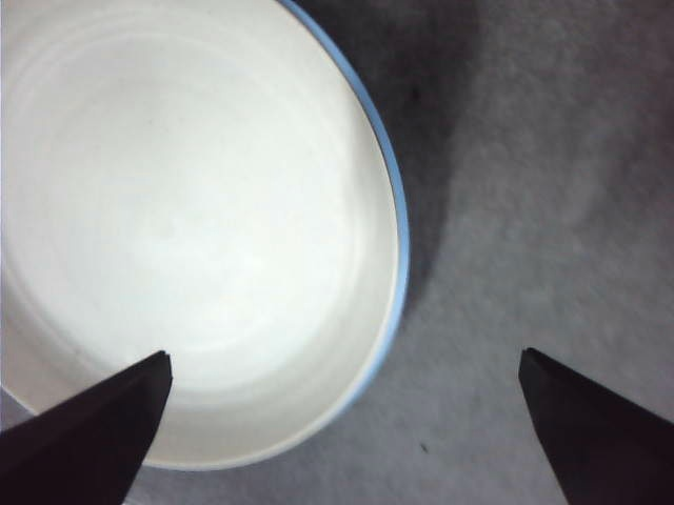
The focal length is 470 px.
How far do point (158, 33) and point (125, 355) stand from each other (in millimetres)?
145

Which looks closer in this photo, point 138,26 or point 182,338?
point 138,26

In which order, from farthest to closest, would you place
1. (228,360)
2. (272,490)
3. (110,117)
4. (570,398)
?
1. (272,490)
2. (228,360)
3. (110,117)
4. (570,398)

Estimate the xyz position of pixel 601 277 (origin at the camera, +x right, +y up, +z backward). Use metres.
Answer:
(0.092, -0.009, -0.171)

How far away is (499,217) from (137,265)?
0.514 feet

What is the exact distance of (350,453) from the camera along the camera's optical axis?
0.742 ft

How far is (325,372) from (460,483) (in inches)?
3.29

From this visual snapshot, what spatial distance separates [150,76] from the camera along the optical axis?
0.186m

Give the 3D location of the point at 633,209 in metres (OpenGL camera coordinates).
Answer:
(0.098, 0.014, -0.162)

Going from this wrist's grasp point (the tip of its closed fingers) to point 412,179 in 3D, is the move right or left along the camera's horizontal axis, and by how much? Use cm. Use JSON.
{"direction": "right", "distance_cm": 2.4}

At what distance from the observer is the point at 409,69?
16.9cm

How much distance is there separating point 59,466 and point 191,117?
142 millimetres

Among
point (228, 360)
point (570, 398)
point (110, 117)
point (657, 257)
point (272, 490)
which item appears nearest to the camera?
point (570, 398)

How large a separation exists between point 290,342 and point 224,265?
0.144ft

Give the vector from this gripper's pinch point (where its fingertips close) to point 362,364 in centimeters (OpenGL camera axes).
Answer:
(0.5, -1.3, -5.4)

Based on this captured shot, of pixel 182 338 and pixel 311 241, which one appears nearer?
pixel 311 241

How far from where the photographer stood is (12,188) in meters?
0.212

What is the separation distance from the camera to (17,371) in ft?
0.713

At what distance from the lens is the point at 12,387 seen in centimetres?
21.1

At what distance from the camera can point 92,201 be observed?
0.684 ft

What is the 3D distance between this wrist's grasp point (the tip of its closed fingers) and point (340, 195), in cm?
7.5

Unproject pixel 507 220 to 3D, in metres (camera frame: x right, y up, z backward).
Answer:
(0.059, 0.011, -0.174)

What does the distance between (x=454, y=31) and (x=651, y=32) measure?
0.060 m

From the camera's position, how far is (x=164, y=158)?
198mm

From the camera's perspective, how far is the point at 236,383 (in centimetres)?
21.7

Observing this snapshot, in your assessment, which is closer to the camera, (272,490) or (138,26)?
(138,26)

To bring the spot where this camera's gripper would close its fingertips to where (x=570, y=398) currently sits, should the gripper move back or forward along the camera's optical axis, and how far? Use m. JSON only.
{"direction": "back", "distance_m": 0.025}
